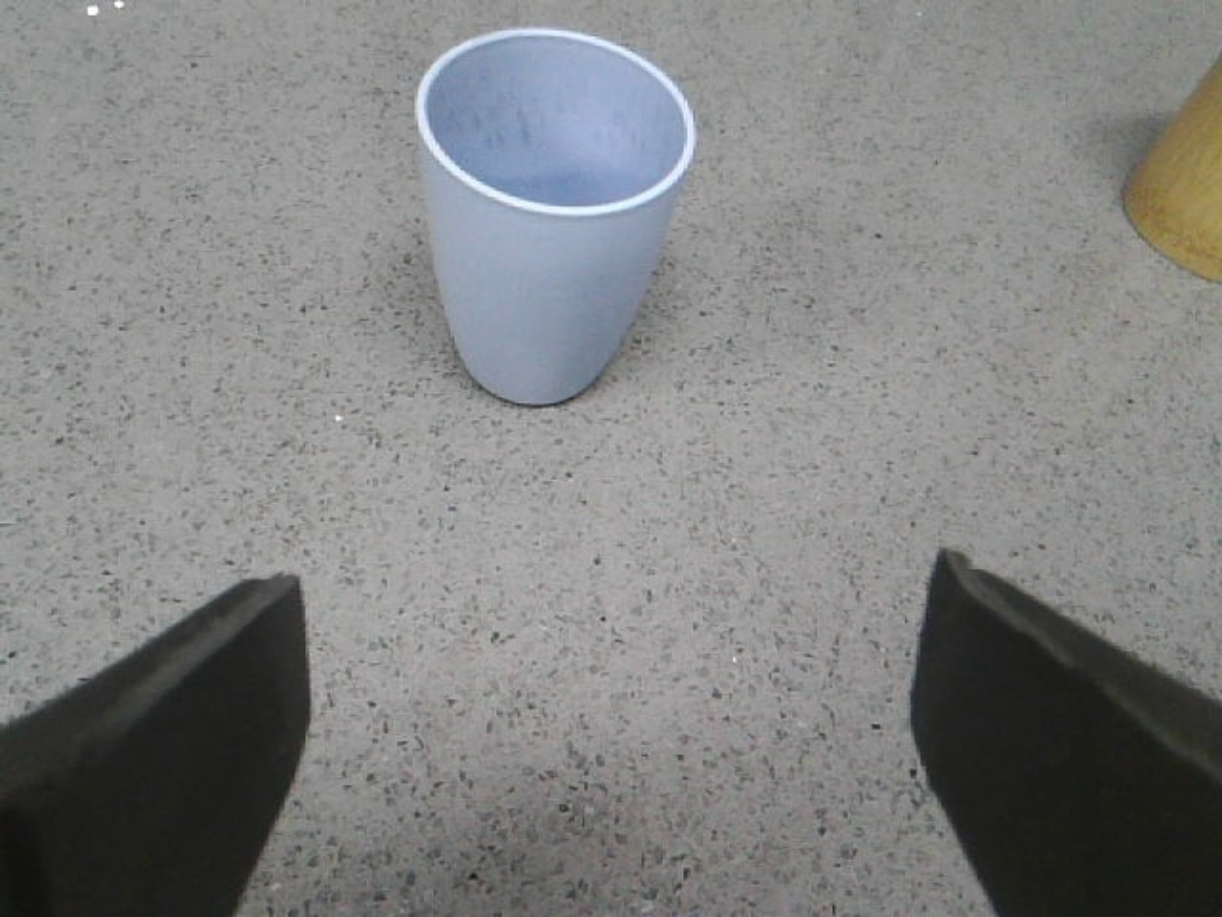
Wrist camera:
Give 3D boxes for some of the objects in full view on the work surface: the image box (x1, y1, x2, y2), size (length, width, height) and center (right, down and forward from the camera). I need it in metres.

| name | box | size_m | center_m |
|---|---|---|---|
| light blue cup | [416, 29, 695, 405] | [0.077, 0.074, 0.106] | [-0.022, -0.067, 0.299] |

